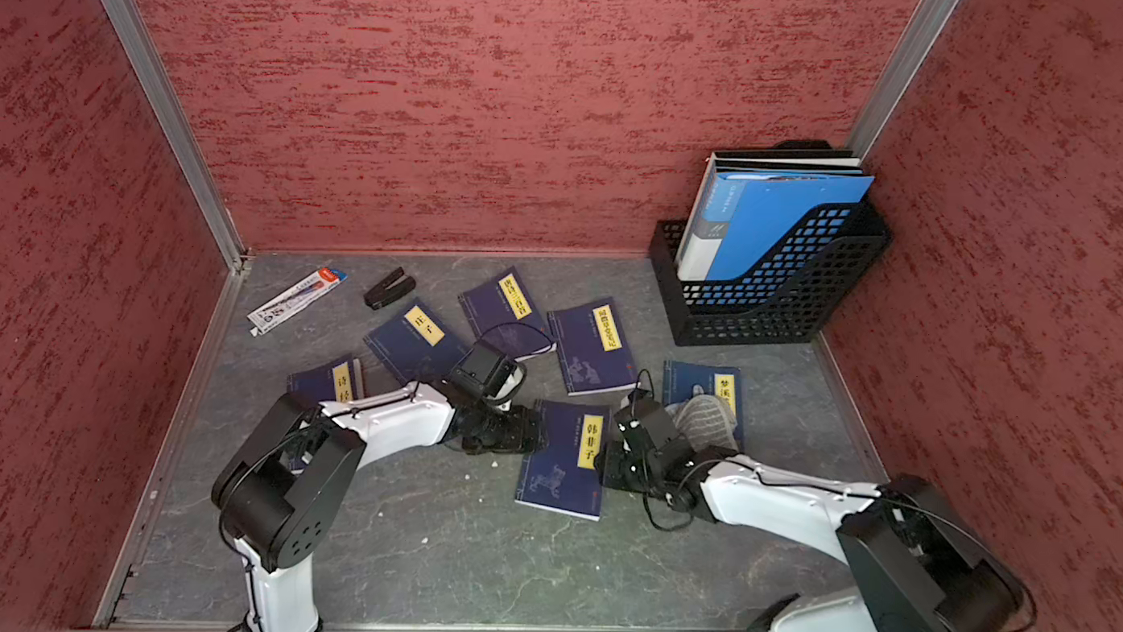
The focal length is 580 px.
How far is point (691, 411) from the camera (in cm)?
95.8
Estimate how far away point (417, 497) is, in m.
0.91
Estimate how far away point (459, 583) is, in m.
0.83
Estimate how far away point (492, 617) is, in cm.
80.1
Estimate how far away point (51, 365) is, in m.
0.75
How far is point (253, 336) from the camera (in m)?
1.09
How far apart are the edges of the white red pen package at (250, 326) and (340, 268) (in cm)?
20.6
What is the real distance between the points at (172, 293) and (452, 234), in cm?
53.9
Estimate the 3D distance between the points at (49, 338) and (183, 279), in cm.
33.5
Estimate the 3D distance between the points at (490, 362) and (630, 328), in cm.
45.1
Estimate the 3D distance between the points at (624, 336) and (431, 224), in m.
0.45
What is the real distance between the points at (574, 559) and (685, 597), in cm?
16.0
